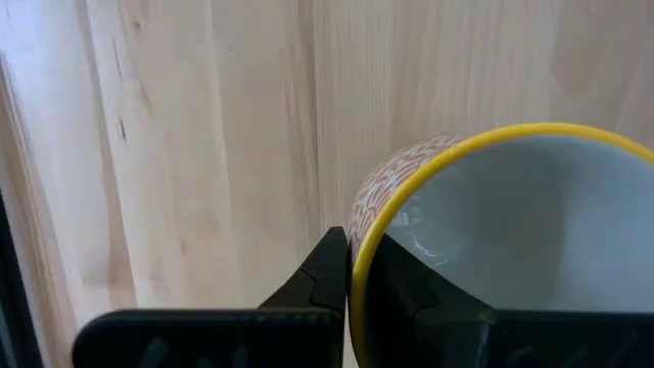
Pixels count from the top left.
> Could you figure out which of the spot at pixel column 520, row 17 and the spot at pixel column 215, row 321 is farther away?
the spot at pixel column 520, row 17
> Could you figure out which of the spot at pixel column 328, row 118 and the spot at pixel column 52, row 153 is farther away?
the spot at pixel column 52, row 153
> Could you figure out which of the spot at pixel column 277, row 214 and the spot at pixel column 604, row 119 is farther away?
the spot at pixel column 277, row 214
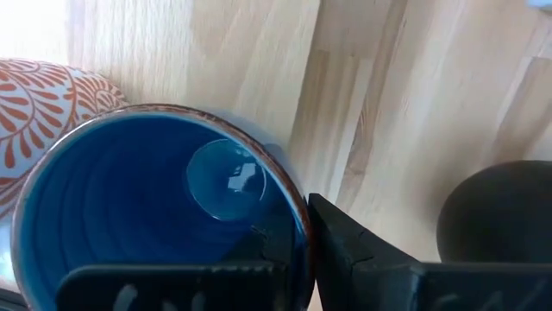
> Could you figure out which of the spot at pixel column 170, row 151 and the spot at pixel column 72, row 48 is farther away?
the spot at pixel column 72, row 48
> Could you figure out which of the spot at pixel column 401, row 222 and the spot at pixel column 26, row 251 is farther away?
the spot at pixel column 401, row 222
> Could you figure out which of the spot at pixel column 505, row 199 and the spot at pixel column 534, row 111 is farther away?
the spot at pixel column 534, row 111
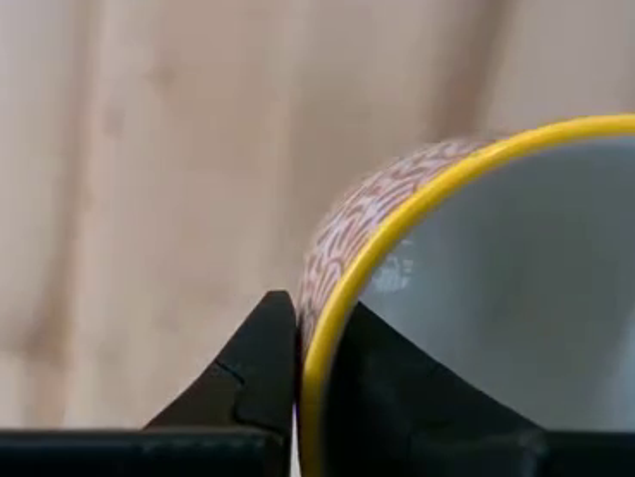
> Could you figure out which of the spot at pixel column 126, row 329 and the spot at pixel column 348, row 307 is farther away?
the spot at pixel column 126, row 329
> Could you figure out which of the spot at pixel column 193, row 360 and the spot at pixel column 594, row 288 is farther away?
the spot at pixel column 193, row 360
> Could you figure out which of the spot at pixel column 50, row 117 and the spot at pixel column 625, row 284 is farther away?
the spot at pixel column 50, row 117
